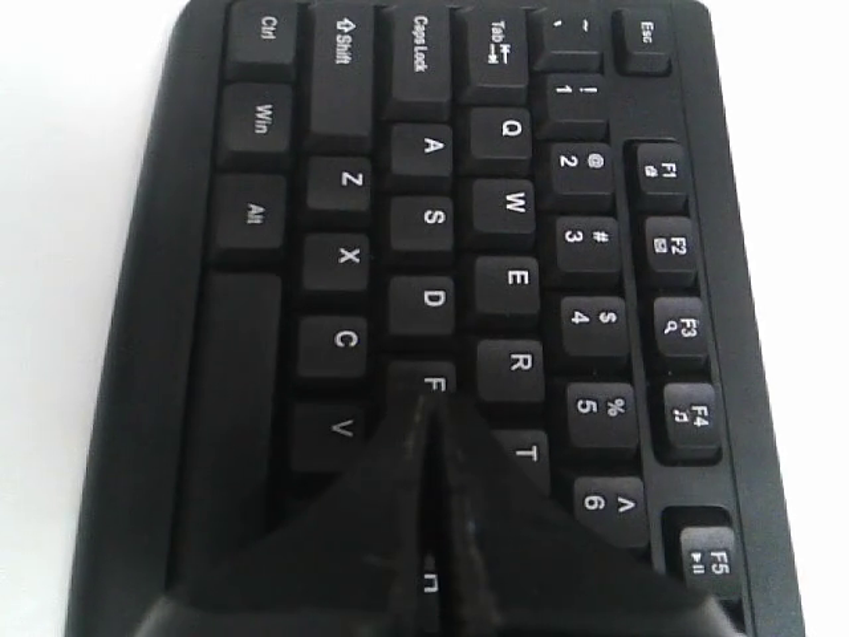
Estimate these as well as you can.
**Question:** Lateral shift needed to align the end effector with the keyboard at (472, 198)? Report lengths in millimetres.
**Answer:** That's 11mm to the right.

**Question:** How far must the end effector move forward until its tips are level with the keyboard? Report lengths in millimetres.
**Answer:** The keyboard: 49mm.

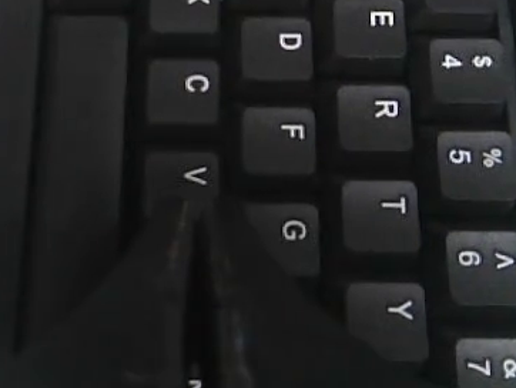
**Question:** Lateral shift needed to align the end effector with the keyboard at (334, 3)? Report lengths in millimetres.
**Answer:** That's 29mm to the right.

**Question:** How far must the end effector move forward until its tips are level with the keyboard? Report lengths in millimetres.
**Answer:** The keyboard: 43mm.

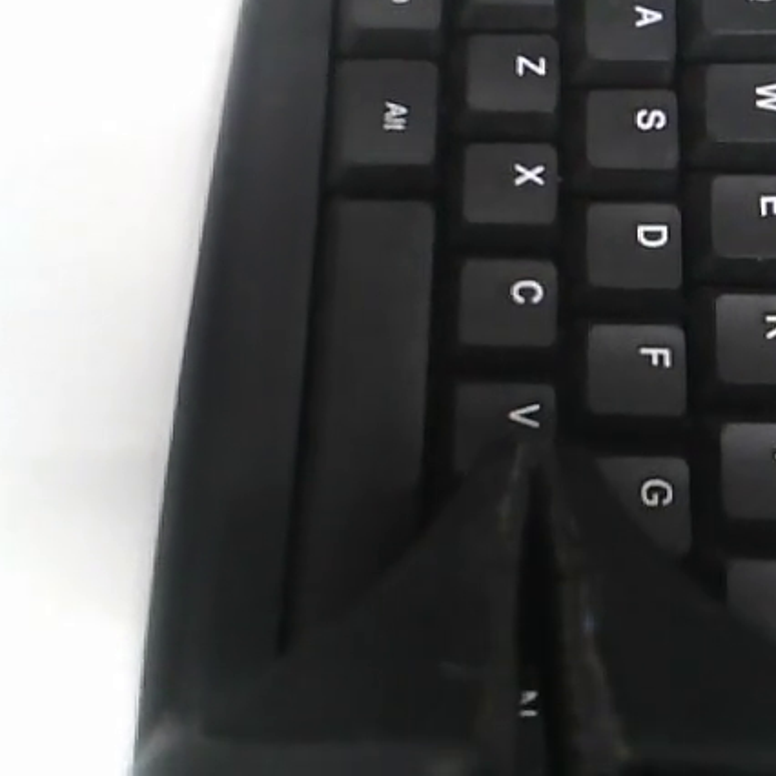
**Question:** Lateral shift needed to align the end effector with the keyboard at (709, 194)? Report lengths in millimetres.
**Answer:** That's 28mm to the right.

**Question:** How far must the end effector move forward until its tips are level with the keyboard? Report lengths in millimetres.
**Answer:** The keyboard: 35mm.

